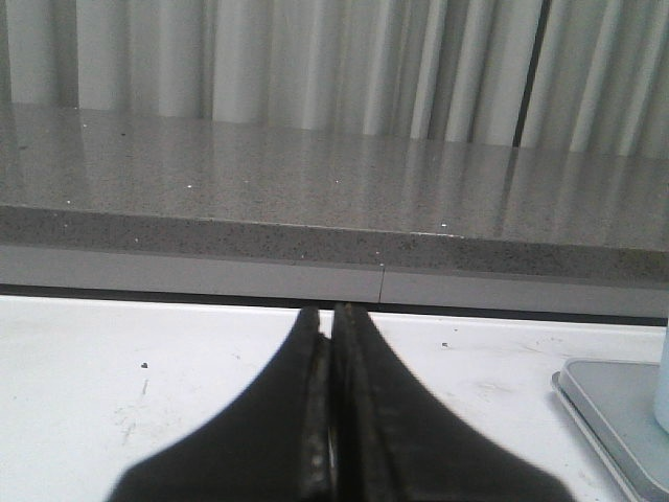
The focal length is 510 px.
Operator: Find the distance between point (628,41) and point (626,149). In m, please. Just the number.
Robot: 0.237
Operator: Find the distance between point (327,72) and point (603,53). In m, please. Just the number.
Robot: 0.596
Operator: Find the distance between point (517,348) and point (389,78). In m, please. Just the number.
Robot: 0.636
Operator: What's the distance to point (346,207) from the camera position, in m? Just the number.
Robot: 0.591
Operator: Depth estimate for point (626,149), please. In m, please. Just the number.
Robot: 1.196
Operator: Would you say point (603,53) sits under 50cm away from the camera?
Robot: nope
